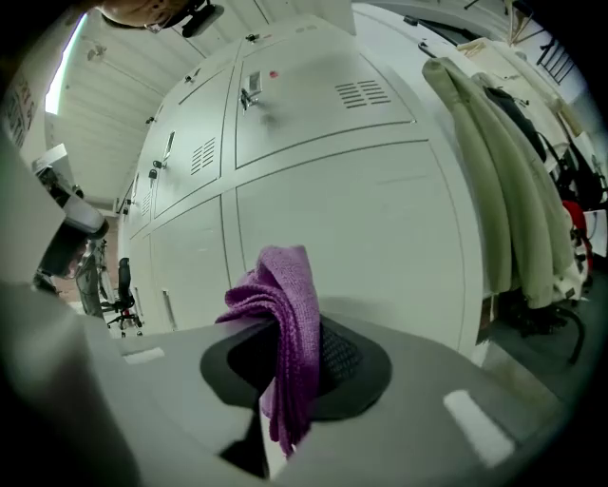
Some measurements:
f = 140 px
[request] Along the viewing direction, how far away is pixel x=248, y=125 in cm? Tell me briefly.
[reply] Somewhere near 18.9 cm.
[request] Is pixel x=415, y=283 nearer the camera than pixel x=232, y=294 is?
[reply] no
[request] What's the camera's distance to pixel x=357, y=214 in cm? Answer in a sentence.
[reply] Pixel x=357, y=214 sits about 14.3 cm away.
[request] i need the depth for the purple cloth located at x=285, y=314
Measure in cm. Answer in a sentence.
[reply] That's 8.7 cm.
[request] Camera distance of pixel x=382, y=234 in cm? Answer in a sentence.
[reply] I'd say 13.6 cm.
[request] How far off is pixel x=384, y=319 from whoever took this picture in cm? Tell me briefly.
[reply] 13.2 cm or so.
